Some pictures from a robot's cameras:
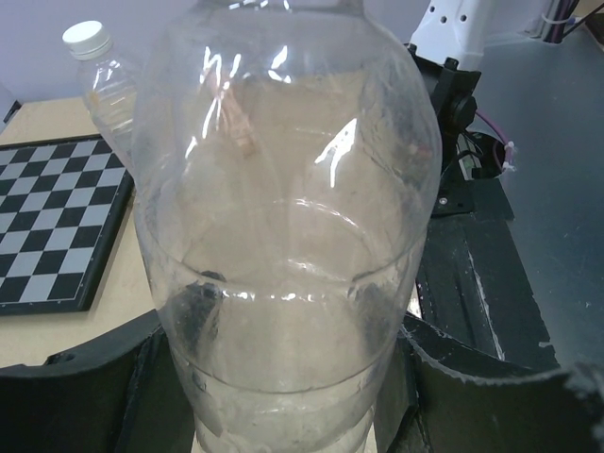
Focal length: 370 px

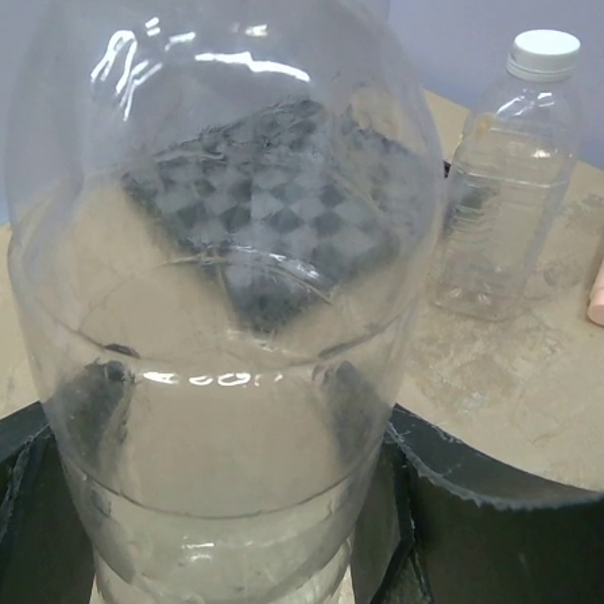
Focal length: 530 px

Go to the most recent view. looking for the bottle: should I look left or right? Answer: Right.
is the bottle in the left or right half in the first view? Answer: Left.
